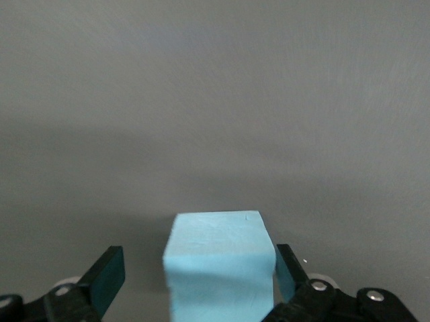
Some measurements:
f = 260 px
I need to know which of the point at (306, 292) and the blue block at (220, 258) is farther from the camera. The blue block at (220, 258).
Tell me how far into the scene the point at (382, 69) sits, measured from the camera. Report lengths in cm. 18.3 centimetres.
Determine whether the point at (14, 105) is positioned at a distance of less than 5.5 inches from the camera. No.
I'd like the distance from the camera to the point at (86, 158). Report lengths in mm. 195 millimetres.
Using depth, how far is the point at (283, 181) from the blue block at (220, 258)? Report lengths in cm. 8.2 centimetres.
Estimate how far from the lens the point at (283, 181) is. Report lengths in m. 0.198 metres.
